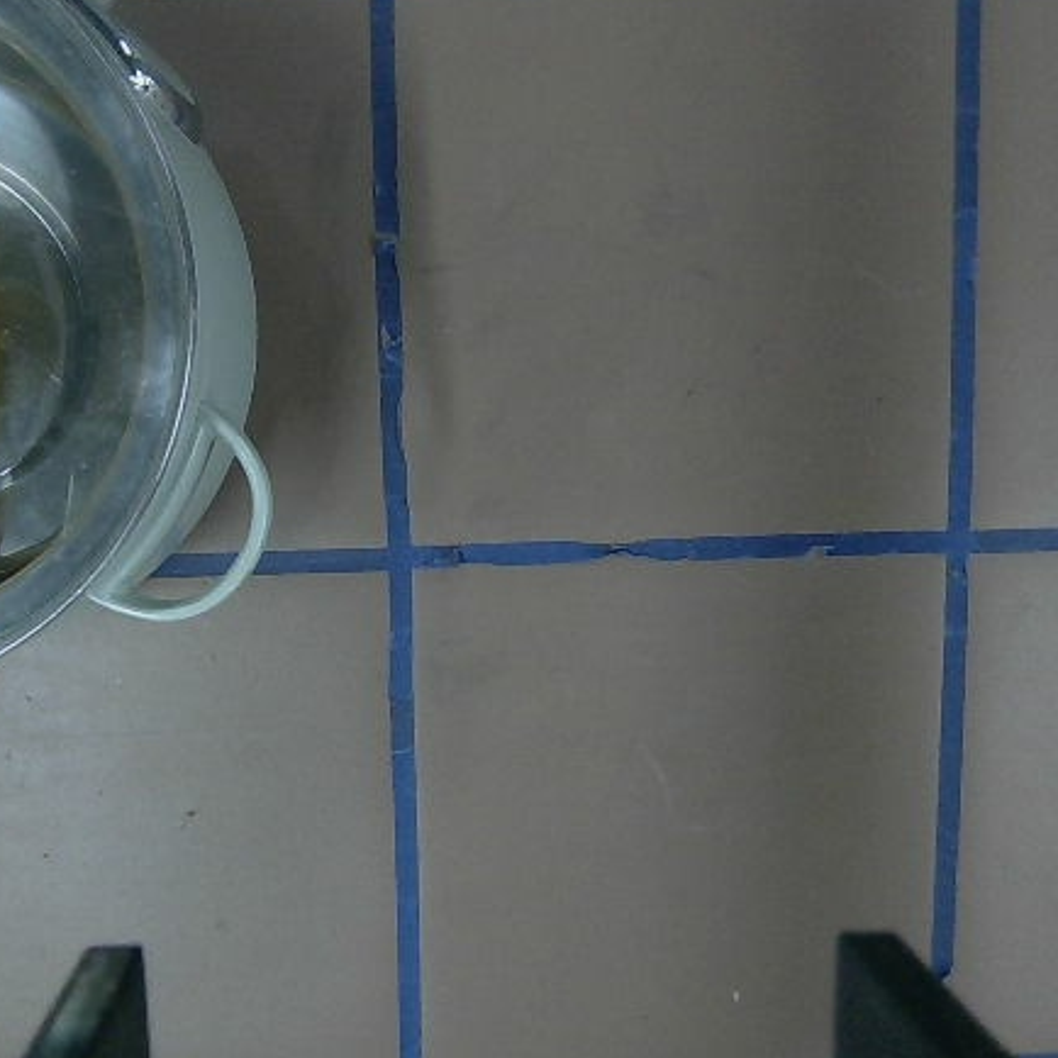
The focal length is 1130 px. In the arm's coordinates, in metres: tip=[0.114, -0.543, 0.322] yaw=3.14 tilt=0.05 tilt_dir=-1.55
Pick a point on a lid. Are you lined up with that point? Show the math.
Lid: pixel (30, 166)
Going straight down, the gripper lands at: (432, 645)
Offset right in the picture ~ -0.147 m
Offset up in the picture ~ 0.190 m
Picture right, in the arm's axes = (cos(yaw), sin(yaw)) = (cos(3.14), sin(3.14)) = (-1.000, 0.002)
Picture up, in the arm's axes = (-sin(yaw), cos(yaw)) = (-0.002, -1.000)
Move = offset right * picture right + offset up * picture up = -0.147 * (-1.000, 0.002) + 0.190 * (-0.002, -1.000) = (0.147, -0.190) m
Target = tip + move = (0.114, -0.543) + (0.147, -0.190) = (0.261, -0.733) m
Distance to move = sqrt(0.147**2 + (-0.190)**2) = 0.240 m
Lined up (within 0.02 m)? 0.240 >= 0.02, so no
